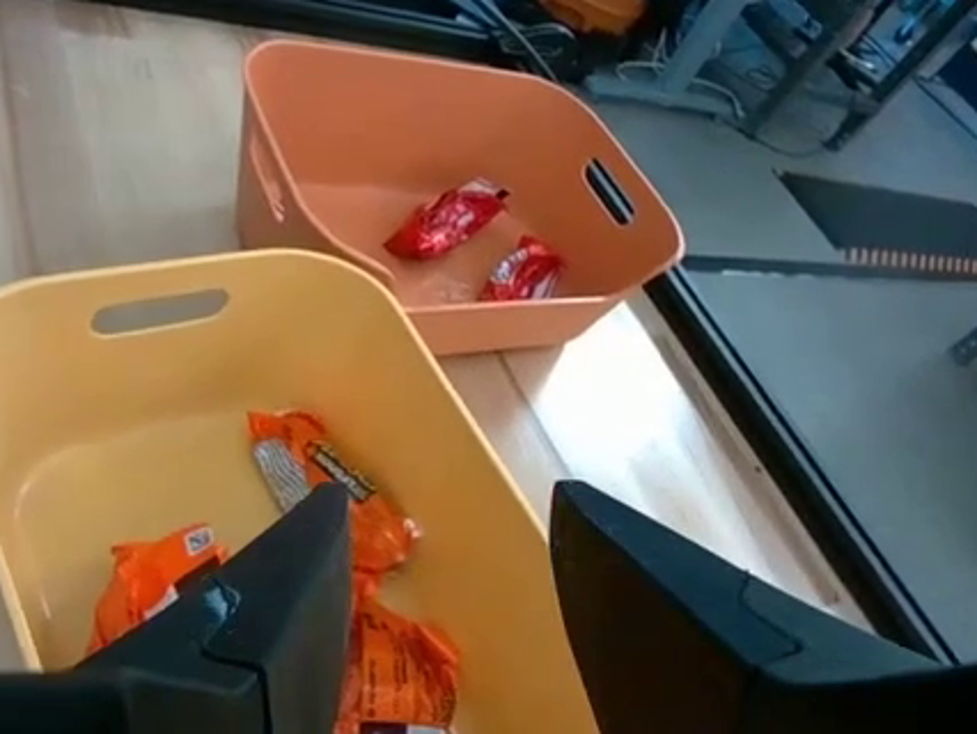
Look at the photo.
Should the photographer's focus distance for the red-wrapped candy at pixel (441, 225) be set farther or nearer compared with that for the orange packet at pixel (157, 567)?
farther
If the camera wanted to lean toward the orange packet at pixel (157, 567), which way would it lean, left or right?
left
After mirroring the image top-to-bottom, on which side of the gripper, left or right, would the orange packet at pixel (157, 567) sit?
left
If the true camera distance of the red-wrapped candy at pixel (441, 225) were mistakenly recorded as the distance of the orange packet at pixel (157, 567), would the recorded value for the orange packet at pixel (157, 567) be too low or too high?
too high
